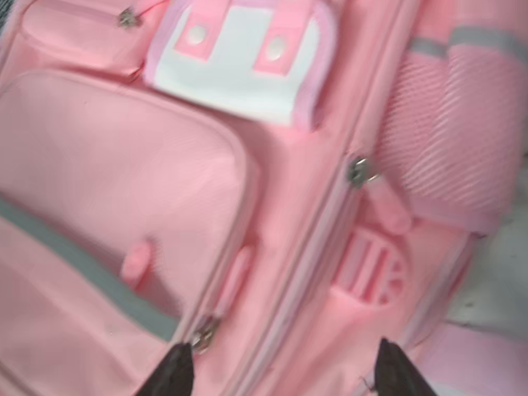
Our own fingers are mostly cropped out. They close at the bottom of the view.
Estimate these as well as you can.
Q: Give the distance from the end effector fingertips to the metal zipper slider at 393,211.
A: My estimate: 3.5 in.
